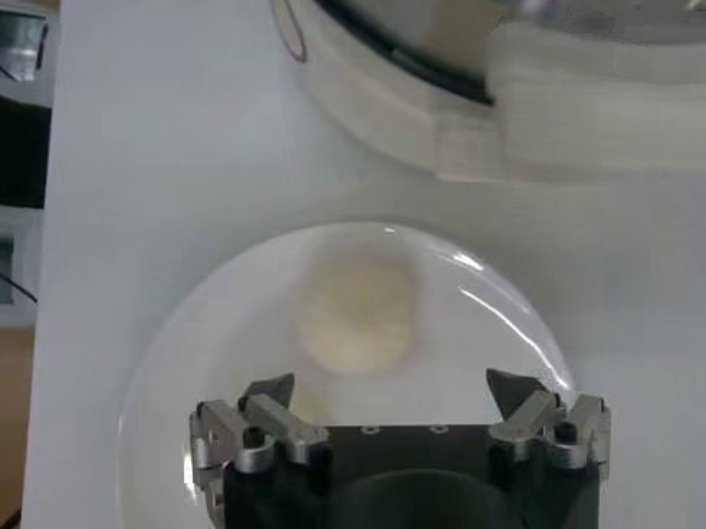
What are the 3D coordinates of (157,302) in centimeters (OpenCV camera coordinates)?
(-13.4, 2.6, 33.0)

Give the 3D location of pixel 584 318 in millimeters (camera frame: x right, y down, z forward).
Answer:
(173, 40, 345)

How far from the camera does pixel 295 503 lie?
0.130m

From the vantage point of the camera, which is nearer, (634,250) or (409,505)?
(409,505)

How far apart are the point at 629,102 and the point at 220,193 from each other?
0.860 ft

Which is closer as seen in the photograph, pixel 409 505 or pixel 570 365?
pixel 409 505

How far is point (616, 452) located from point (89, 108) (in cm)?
45.4

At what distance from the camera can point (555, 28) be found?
142mm

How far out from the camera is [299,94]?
34.5cm

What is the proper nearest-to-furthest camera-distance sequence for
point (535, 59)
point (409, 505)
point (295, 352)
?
point (409, 505) < point (535, 59) < point (295, 352)

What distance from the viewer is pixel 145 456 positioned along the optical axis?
30.5cm

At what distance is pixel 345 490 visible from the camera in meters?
0.132

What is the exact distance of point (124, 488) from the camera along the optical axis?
0.301 meters

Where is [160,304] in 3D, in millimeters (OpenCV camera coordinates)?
(-132, 27, 330)

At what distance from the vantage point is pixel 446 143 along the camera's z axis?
0.208 metres

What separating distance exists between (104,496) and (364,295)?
0.726 feet

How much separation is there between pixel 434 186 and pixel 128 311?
0.761 feet

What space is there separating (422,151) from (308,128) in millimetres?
91

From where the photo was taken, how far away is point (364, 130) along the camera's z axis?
31.0 centimetres

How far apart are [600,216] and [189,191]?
30.3 centimetres

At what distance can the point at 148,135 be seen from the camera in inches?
13.29

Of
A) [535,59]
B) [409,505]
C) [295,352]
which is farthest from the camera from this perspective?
[295,352]
